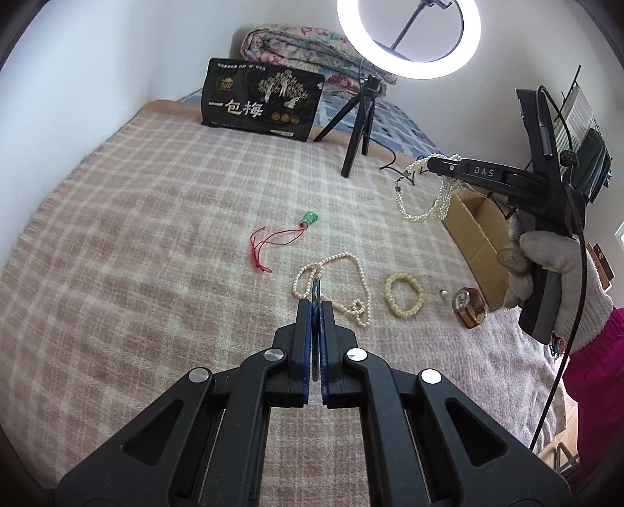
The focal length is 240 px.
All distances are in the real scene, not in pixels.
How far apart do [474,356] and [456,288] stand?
0.360ft

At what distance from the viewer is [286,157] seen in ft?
1.33

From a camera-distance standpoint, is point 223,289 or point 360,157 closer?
point 223,289

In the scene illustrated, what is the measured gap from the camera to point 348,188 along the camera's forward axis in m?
0.39

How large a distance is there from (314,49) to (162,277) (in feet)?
3.63

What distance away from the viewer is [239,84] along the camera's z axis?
37.4cm

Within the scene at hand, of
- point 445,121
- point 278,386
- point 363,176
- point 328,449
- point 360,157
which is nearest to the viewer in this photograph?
point 278,386

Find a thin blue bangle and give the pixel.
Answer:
[315,291]

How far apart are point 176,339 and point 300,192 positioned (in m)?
0.26

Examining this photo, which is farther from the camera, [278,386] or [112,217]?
[112,217]

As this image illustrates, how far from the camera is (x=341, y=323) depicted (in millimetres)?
225

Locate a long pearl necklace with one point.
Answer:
(343, 281)

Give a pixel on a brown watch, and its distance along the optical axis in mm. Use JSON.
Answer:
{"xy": [470, 308], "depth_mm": 281}

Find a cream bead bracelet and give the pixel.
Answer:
(404,295)

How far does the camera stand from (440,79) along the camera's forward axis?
121.9 cm

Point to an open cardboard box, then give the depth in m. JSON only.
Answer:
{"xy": [474, 238], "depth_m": 0.339}

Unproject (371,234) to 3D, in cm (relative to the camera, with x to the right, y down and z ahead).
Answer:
(8.3, -1.6, 33.0)

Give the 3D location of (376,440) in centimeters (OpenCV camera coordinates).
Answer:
(1.5, 4.7, 4.3)

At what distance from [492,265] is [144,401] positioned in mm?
461

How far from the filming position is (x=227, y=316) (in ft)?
0.65

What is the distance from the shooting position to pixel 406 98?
137.1cm

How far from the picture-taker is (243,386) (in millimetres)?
61
